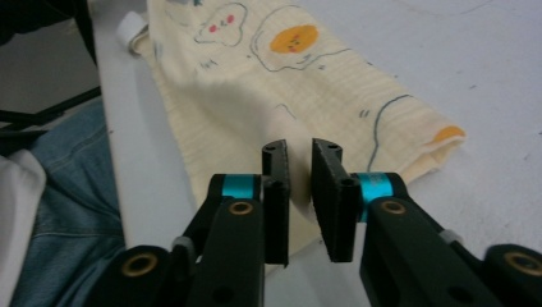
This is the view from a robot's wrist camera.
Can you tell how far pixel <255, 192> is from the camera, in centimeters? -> 8.2
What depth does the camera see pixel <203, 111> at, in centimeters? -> 20.3
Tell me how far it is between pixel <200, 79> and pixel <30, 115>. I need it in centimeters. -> 169.6
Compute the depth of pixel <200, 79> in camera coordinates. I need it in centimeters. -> 20.3
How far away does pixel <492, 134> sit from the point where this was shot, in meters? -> 0.146
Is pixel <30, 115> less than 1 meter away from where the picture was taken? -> No
